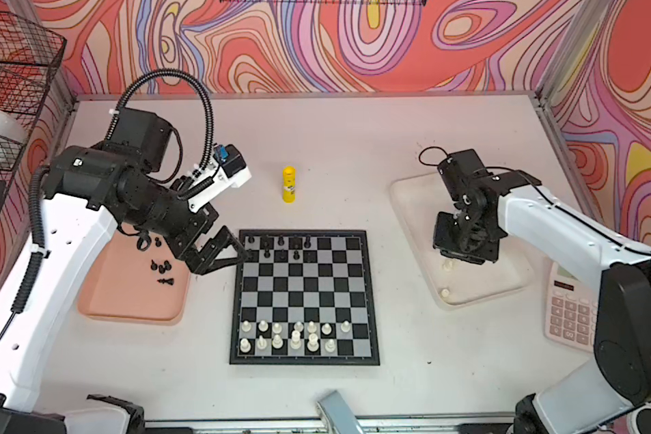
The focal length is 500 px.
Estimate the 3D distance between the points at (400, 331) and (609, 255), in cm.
45.2
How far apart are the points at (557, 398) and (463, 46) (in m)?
0.784
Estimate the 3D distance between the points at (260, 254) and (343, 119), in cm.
44.5
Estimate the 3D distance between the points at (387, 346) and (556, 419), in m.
0.283
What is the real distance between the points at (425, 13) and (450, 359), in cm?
71.6
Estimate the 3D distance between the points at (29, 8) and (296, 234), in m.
0.730
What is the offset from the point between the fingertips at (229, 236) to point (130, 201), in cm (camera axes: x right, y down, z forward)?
-8.1, -7.1, -19.3
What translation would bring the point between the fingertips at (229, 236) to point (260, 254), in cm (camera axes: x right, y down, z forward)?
3.2, 7.7, 22.9
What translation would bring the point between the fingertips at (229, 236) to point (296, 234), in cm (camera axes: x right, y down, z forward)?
10.1, 4.2, 24.8
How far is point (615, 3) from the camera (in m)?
1.031
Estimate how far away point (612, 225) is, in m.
1.042
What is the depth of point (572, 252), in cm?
54.1
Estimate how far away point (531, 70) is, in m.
1.249
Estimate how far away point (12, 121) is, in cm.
75.3
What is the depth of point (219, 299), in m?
0.915
